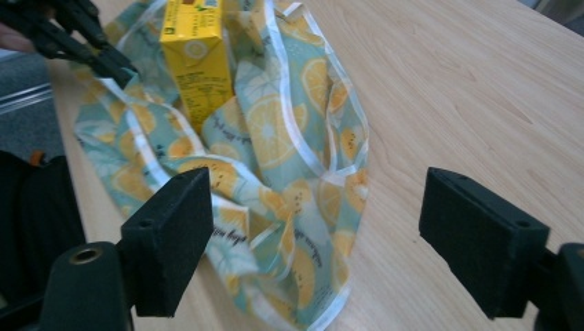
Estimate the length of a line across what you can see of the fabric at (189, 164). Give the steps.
True span ≈ 23.2 cm
Edge pixels: (94, 164), (364, 164)
Span in pixels = 364 - 94 = 270 px
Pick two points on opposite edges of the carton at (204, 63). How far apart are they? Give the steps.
True span ≈ 4.0 cm
Edge pixels: (170, 67), (227, 61)
Span in pixels = √((227 - 170)² + (67 - 61)²) = 57 px
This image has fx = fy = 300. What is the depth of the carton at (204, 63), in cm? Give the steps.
Depth = focal length · true span / span in pixels = 300 · 4.0 / 57 = 21.1 cm
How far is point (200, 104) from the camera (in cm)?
24.2
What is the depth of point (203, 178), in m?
0.09
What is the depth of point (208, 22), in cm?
20.2
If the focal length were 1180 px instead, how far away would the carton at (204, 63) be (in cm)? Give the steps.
Depth = focal length · true span / span in pixels = 1180 · 4.0 / 57 = 82.8 cm
